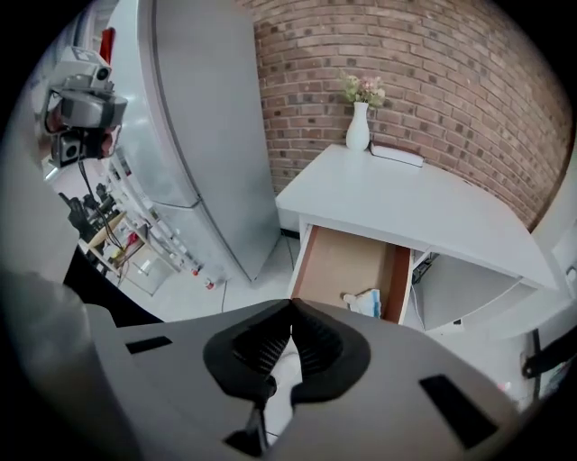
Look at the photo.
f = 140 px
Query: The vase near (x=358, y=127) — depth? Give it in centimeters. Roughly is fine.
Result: 50 cm
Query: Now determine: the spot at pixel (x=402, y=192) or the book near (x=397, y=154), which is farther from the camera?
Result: The book near (x=397, y=154)
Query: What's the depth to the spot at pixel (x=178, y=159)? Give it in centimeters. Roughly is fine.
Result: 32 cm
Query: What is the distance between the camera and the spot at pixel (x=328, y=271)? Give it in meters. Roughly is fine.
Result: 0.45 m
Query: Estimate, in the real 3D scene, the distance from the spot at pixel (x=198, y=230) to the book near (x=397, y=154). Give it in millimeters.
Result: 912 mm
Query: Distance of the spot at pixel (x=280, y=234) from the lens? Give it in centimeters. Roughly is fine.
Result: 136 cm
